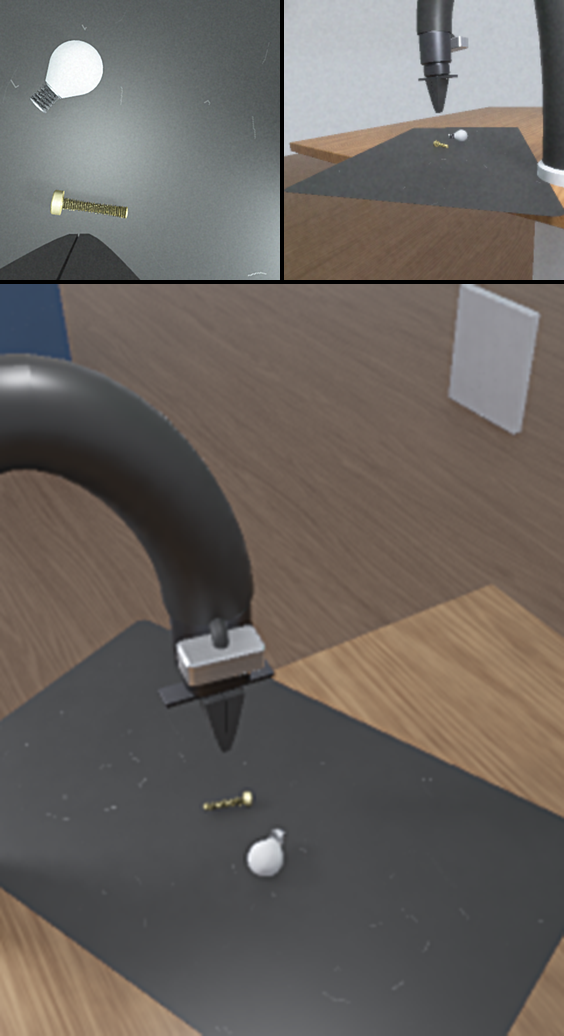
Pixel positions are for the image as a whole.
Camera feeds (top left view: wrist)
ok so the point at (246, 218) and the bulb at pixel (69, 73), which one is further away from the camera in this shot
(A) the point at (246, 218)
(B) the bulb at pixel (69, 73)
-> A
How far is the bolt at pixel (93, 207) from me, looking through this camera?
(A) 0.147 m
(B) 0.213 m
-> B
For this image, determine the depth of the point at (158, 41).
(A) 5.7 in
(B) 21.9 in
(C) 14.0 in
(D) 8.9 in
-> D
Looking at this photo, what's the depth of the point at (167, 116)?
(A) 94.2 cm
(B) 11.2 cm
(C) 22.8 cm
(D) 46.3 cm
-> C
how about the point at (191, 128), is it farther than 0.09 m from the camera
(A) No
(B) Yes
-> B
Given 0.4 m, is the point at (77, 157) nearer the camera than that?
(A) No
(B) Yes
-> B
